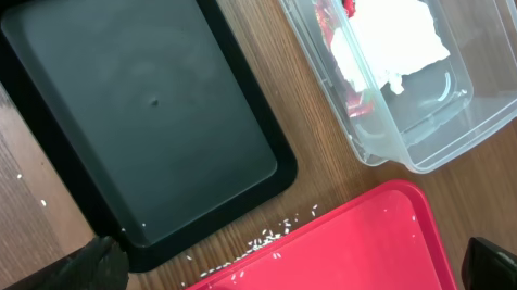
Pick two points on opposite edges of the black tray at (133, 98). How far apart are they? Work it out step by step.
Actual size ≈ 20.3 cm
Opposite edges: (38, 140), (228, 26)
Apparent size = √((228 − 38)² + (140 − 26)²) = 222 px
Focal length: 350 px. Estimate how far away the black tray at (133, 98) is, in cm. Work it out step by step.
Depth = focal length × actual size / apparent size = 350 × 20.3 / 222 = 32.0 cm
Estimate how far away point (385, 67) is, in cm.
40.1
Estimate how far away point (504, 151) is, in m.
0.49
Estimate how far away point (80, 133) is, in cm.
32.5
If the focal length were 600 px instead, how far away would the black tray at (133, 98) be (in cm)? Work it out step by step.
Depth = focal length × actual size / apparent size = 600 × 20.3 / 222 = 54.9 cm
